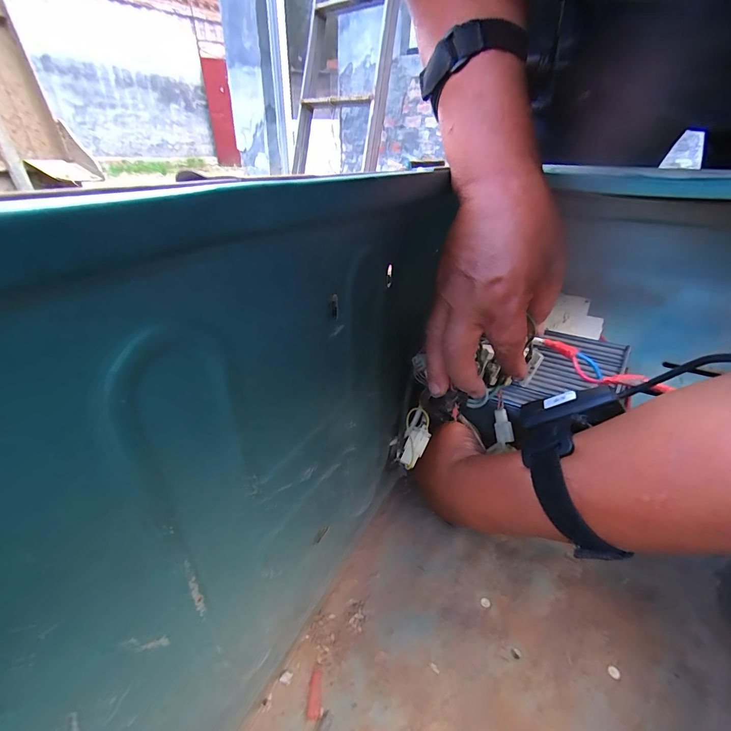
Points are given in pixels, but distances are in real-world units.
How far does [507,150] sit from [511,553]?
0.373 metres

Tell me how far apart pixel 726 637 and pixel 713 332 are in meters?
0.277

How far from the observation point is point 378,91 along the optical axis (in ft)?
5.672

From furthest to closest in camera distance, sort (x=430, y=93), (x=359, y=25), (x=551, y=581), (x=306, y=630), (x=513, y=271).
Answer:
(x=359, y=25)
(x=551, y=581)
(x=306, y=630)
(x=430, y=93)
(x=513, y=271)

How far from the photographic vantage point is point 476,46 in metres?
0.245

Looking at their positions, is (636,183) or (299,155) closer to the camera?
(636,183)

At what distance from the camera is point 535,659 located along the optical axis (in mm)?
307

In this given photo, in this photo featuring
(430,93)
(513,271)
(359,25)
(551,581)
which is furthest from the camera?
(359,25)

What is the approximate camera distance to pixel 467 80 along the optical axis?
0.250 m

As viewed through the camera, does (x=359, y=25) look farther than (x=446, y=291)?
Yes

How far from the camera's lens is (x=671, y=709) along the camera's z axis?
279 millimetres

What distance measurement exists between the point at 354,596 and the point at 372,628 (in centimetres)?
3.1

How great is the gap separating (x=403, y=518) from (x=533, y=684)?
0.576 feet

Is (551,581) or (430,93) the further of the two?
(551,581)

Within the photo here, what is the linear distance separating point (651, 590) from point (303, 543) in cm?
34.6

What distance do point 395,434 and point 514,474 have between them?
15.4 centimetres

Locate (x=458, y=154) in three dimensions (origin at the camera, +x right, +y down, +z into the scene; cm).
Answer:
(6.8, -15.3, 26.4)

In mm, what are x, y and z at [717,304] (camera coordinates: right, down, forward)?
(354, -61, 368)

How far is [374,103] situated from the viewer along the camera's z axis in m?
1.728

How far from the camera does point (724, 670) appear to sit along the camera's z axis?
299 mm

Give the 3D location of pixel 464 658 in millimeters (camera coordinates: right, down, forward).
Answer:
(83, 246, 306)

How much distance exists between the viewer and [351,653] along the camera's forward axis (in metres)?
0.306

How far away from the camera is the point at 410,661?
0.996 ft
